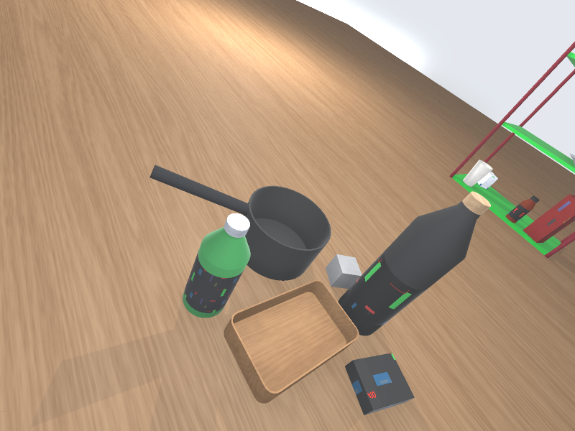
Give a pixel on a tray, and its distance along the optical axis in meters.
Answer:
[288,337], 0.492 meters

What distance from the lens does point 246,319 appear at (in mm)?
485

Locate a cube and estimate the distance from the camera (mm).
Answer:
[343,271], 593 mm

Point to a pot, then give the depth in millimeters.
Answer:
[275, 218], 685 millimeters

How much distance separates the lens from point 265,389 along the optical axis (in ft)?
1.27

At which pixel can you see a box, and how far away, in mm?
(378,383), 472 mm

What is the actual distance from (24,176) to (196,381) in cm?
44.5

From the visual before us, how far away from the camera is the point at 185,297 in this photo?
0.46 m

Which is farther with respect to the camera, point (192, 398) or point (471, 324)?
point (471, 324)

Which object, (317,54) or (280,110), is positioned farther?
(317,54)

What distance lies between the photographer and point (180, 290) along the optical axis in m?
0.48

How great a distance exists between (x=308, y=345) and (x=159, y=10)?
5.566 feet

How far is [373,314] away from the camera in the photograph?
0.52 metres

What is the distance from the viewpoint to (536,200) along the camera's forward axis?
4.154 feet

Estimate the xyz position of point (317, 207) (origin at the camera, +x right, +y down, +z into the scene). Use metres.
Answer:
(0.062, -0.017, 0.632)

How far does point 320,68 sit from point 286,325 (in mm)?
1915

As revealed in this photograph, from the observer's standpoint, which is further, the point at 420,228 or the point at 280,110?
the point at 280,110

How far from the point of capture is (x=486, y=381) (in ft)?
1.99

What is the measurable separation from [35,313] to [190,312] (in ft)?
0.61

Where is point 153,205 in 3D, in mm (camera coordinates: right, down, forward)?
(-257, -20, 579)

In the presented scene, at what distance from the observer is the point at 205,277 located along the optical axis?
1.317 ft
